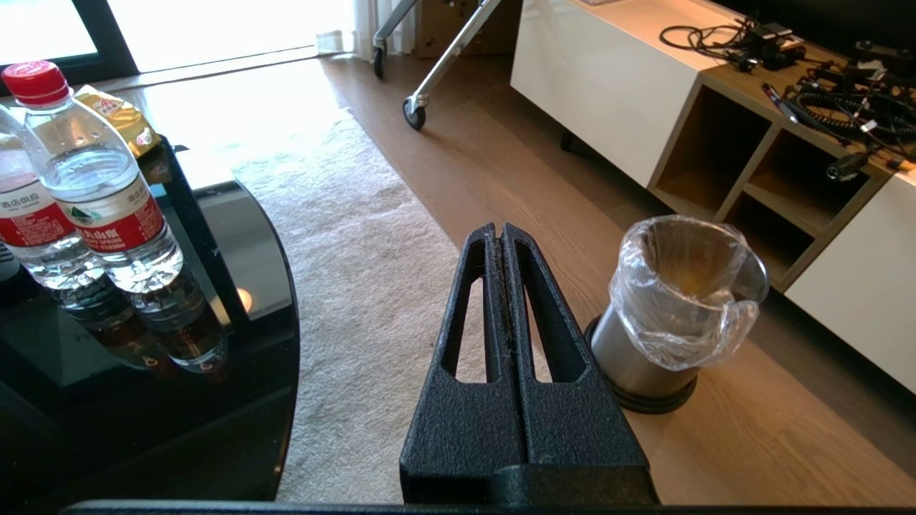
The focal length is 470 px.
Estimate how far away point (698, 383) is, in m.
0.930
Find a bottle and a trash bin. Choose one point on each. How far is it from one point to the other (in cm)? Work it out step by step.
Bottle: pixel (90, 176), depth ≈ 35.7 cm
Trash bin: pixel (669, 306), depth ≈ 67.1 cm
Difference in the image plane ≈ 60.2 cm
Depth difference = 67.1 - 35.7 = 31.4 cm
Total distance = sqrt(difference in the image plane^2 + depth difference^2) = sqrt(60.2^2 + 31.4^2) = 67.9 cm
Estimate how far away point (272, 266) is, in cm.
47.9
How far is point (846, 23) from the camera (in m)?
1.056
